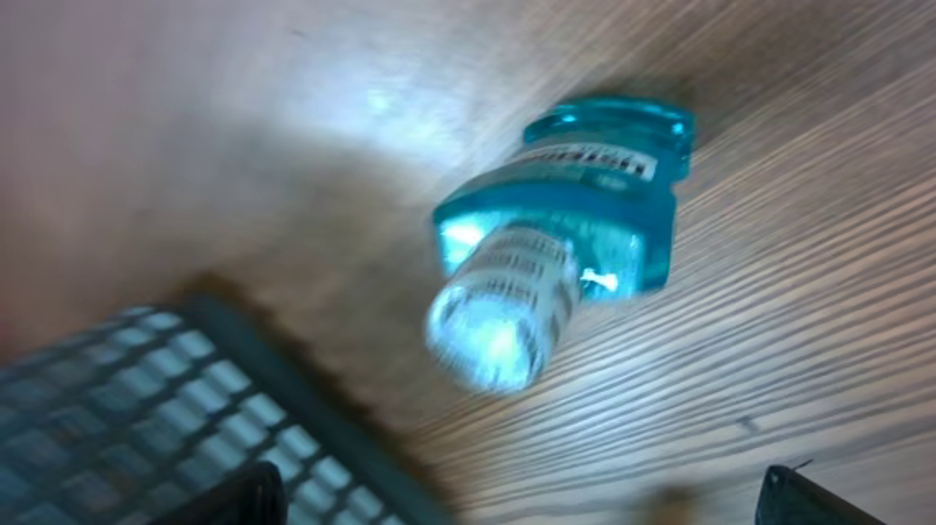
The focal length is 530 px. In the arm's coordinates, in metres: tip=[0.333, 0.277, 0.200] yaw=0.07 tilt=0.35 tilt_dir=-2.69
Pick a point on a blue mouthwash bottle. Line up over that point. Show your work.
Blue mouthwash bottle: at (555, 227)
Going straight down, the gripper lands at: (602, 291)
Error right in the picture ≈ -0.015 m
Error up in the picture ≈ 0.018 m
Picture right, in the arm's axes = (cos(yaw), sin(yaw)) = (cos(0.07), sin(0.07)) = (0.998, 0.070)
Picture up, in the arm's axes = (-sin(yaw), cos(yaw)) = (-0.070, 0.998)
Move = error right * picture right + error up * picture up = -0.015 * (0.998, 0.070) + 0.018 * (-0.070, 0.998) = (-0.016, 0.017) m
New position = tip + move = (0.333, 0.277) + (-0.016, 0.017) = (0.317, 0.294) m
Length of the move = sqrt((-0.016)^2 + 0.017^2) = 0.023 m
Already lined up (within 0.02 m)? 0.023 >= 0.02, so no
